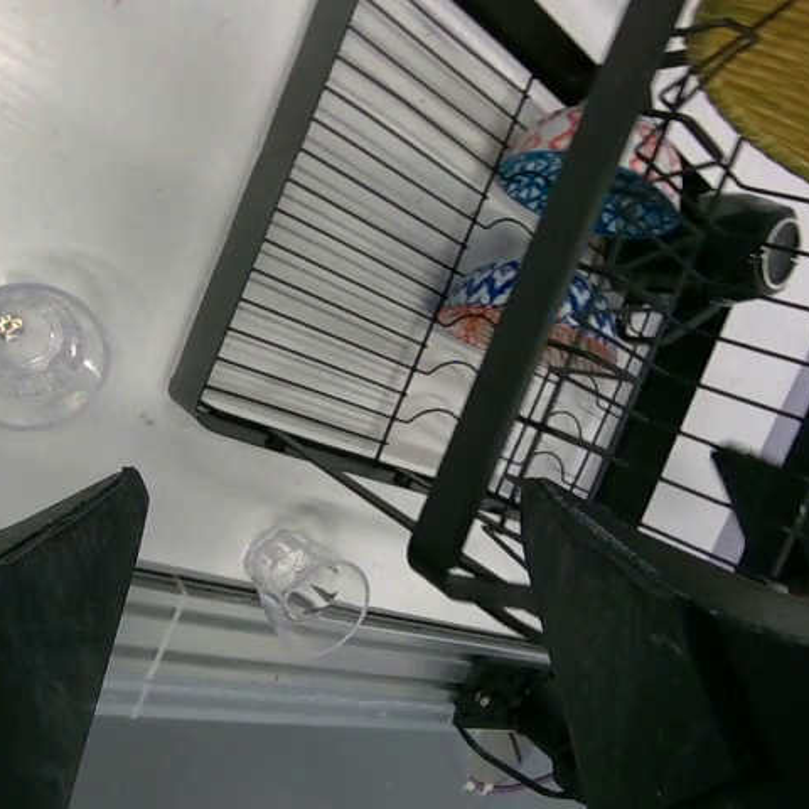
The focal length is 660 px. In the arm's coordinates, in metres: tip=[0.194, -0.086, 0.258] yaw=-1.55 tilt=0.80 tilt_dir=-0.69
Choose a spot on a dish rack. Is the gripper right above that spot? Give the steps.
Dish rack: pixel (319, 358)
Spot straight below the gripper: (86, 322)
Gap right in the picture ≈ 0.138 m
Gap up in the picture ≈ -0.035 m
Picture right, in the arm's axes = (cos(yaw), sin(yaw)) = (cos(-1.55), sin(-1.55)) = (0.021, -1.000)
Picture up, in the arm's axes = (-sin(yaw), cos(yaw)) = (1.000, 0.021)
Move = gap right × picture right + gap up × picture up = 0.138 × (0.021, -1.000) + (-0.035) × (1.000, 0.021) = (-0.032, -0.139) m
New position = tip + move = (0.194, -0.086) + (-0.032, -0.139) = (0.162, -0.225) m
Length of the move = √((-0.032)² + (-0.139)²) = 0.143 m
Lined up (within 0.02 m)? 0.143 ≥ 0.02, so no
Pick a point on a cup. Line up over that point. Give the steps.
Cup: pixel (312, 590)
Spot straight below the gripper: (86, 322)
Gap right in the picture ≈ 0.133 m
Gap up in the picture ≈ -0.208 m
Picture right, in the arm's axes = (cos(yaw), sin(yaw)) = (cos(-1.55), sin(-1.55)) = (0.021, -1.000)
Picture up, in the arm's axes = (-sin(yaw), cos(yaw)) = (1.000, 0.021)
Move = gap right × picture right + gap up × picture up = 0.133 × (0.021, -1.000) + (-0.208) × (1.000, 0.021) = (-0.205, -0.137) m
New position = tip + move = (0.194, -0.086) + (-0.205, -0.137) = (-0.011, -0.223) m
Length of the move = √((-0.205)² + (-0.137)²) = 0.247 m
Already lined up (within 0.02 m)? 0.247 ≥ 0.02, so no
